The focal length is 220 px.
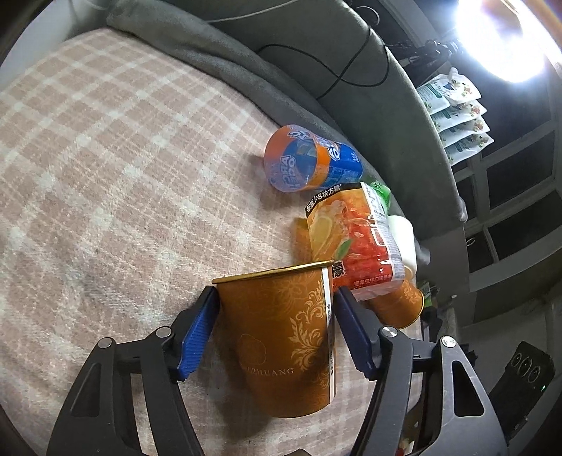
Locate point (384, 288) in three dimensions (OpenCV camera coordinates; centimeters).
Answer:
(8.6, 4.4, 15.5)

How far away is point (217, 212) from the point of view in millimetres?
158

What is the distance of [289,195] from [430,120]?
290mm

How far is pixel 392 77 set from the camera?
0.216 m

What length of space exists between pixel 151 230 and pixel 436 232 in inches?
24.45

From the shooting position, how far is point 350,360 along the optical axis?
0.197 meters

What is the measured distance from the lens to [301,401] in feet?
0.278

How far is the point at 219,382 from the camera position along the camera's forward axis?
10.7 centimetres

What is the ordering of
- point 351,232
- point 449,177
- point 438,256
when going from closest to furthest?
point 351,232 → point 449,177 → point 438,256

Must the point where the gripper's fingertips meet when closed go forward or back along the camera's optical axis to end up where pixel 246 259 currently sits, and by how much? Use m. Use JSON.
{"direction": "forward", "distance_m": 0.031}

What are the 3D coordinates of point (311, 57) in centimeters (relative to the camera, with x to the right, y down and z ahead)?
(4.6, -24.0, 21.8)

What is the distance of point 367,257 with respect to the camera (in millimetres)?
151

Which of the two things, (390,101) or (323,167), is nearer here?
(323,167)

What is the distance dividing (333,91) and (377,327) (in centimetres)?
30.7

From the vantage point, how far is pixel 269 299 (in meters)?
0.088

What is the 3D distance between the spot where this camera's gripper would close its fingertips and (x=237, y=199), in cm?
8.5

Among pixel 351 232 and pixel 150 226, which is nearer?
pixel 150 226

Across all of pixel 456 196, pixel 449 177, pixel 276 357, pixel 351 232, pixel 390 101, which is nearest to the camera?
pixel 276 357

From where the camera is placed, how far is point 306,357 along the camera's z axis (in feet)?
0.285

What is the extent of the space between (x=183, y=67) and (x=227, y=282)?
25.1 cm

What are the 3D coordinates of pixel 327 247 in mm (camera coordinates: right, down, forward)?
(40, 11, 172)

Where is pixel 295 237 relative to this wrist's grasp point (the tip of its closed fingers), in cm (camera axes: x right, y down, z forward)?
(1.8, -3.1, 8.1)

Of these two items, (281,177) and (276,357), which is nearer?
(276,357)

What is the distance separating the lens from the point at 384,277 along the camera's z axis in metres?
0.144

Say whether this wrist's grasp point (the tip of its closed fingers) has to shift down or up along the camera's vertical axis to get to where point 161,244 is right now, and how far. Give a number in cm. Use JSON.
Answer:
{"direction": "up", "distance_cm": 2.8}

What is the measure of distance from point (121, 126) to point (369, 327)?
0.199 m

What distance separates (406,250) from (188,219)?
0.922ft
